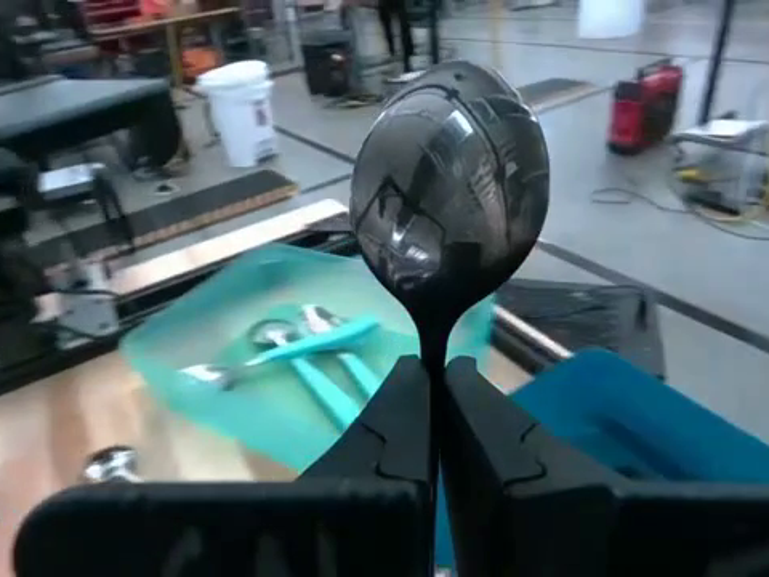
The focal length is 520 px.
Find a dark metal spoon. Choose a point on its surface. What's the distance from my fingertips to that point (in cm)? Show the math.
Where the fingertips would meet: pixel (431, 380), depth ~ 10.9 cm
Dark metal spoon: pixel (450, 169), depth ~ 9.5 cm
Ahead = object depth - fingertip depth = 9.5 - 10.9 = -1.4 cm
Right of the fingertips ~ 0.2 cm
Down from the fingertips ~ -4.1 cm
Total distance = sqrt(ahead**2 + right**2 + down**2) = sqrt((-1.4)**2 + 0.2**2 + (-4.1)**2) = 4.3 cm
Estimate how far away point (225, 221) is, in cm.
291.5
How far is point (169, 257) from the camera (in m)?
0.678
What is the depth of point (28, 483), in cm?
38.9
